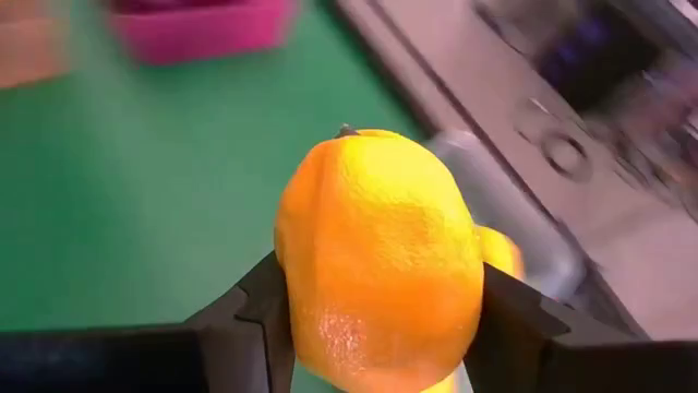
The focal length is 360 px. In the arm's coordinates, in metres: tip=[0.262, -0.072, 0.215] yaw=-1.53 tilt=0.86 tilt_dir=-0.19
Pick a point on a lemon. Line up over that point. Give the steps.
Lemon: at (376, 257)
Spot straight below the gripper: (385, 258)
Offset right in the image ≈ -0.013 m
Offset up in the image ≈ -0.010 m
Image right, in the arm's axes = (cos(yaw), sin(yaw)) = (cos(-1.53), sin(-1.53)) = (0.041, -0.999)
Image up, in the arm's axes = (-sin(yaw), cos(yaw)) = (0.999, 0.041)
Move = offset right · image right + offset up · image up = -0.013 · (0.041, -0.999) + (-0.010) · (0.999, 0.041) = (-0.011, 0.013) m
Target = tip + move = (0.262, -0.072) + (-0.011, 0.013) = (0.251, -0.059) m
Distance to move = √((-0.011)² + 0.013²) = 0.017 m
Lined up to begin with (within 0.02 m)? 0.017 < 0.02, so yes
